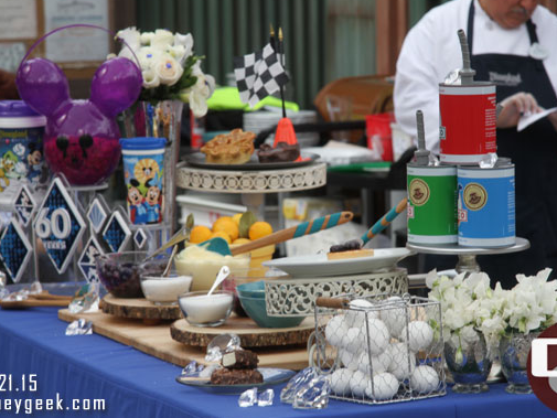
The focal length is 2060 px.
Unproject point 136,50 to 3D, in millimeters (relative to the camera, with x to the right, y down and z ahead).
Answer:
(-383, -428, 5539)

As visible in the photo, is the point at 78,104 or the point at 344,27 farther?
the point at 344,27

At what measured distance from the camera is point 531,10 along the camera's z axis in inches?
255

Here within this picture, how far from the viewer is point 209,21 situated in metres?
12.2

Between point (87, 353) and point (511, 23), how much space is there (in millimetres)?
2506

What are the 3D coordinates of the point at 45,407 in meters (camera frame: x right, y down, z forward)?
(-0.52, 0.44, 4.59)

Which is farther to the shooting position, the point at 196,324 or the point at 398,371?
the point at 196,324

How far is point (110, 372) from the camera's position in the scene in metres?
4.19

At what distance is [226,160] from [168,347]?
56.3 inches

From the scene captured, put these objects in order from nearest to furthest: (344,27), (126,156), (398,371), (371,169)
(398,371) < (126,156) < (371,169) < (344,27)

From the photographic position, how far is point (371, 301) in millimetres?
3809

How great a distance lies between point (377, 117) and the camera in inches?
376

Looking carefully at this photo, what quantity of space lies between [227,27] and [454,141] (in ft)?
26.9

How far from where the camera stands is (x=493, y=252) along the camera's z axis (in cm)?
397

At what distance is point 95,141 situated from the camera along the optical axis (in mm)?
5287

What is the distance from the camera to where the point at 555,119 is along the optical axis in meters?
6.47

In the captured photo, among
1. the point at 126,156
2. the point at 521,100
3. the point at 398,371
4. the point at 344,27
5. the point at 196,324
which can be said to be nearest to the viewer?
the point at 398,371

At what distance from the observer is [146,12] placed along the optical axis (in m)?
12.3

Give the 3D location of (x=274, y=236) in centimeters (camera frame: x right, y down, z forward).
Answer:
(-1, 6, 465)

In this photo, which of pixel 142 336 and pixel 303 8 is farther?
pixel 303 8

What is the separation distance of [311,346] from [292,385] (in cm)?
18

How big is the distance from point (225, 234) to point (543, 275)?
1.39 metres

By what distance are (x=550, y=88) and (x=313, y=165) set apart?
124 centimetres
